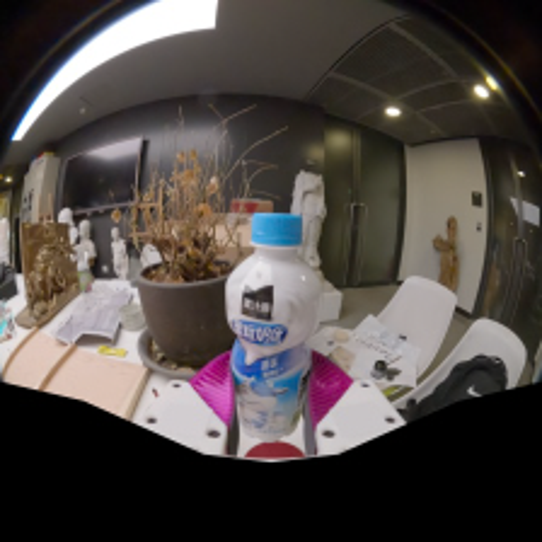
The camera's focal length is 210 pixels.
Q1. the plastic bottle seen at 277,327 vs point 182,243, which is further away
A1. point 182,243

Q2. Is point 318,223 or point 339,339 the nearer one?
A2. point 339,339

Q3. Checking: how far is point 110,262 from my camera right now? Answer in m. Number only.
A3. 2.2

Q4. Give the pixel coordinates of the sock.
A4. not in this picture

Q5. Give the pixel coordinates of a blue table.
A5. not in frame

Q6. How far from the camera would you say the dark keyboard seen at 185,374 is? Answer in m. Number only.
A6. not visible

